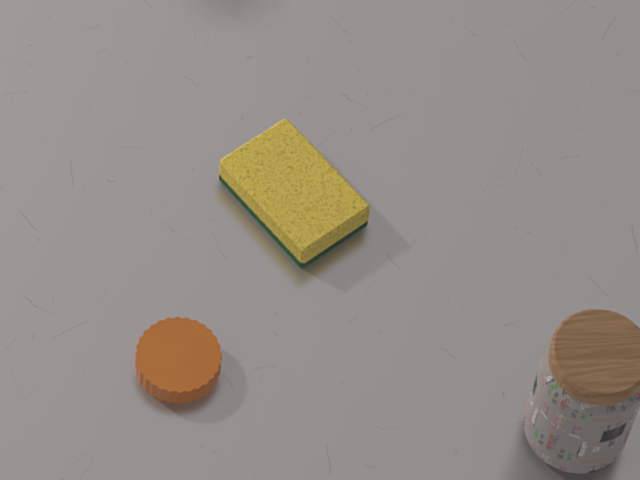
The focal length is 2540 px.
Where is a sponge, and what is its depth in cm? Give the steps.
Location: (294, 193)
Endpoints: (247, 142), (340, 242)
Size in the image = sqrt((340 - 247)^2 + (242 - 142)^2) = 137 px
True size ≈ 9.6 cm
Depth = focal length * true size / size in the image = 2540 * 9.6 / 137 = 178.0 cm
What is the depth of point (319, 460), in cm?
165.8
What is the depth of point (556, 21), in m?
1.86
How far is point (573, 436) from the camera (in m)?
1.62
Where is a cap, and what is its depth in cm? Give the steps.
Location: (178, 360)
Endpoints: (178, 317), (178, 403)
Size in the image = 403 - 317 = 86 px
True size ≈ 5.9 cm
Depth = focal length * true size / size in the image = 2540 * 5.9 / 86 = 174.3 cm
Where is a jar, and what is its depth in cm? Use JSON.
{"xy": [585, 392], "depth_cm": 157.7}
